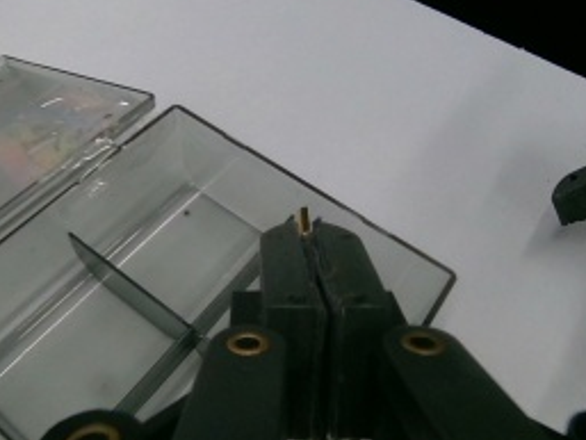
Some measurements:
The z-distance from the camera to the spot at 438,302 is 0.16 m.
A string stretched from the spot at 438,302 to the spot at 231,7 would measure 0.24 m.
Along the camera's viewing axis, the spot at 188,249 is 0.20 m out.
From the viewpoint of this photo, the spot at 450,53 is 0.31 m away.
The distance from the camera to the spot at 411,26 is 0.32 m.
Comparing how far the spot at 231,7 and the spot at 103,183 are from the camera, the farther is the spot at 231,7.
The image puts the spot at 541,397 at a depth of 0.19 m.
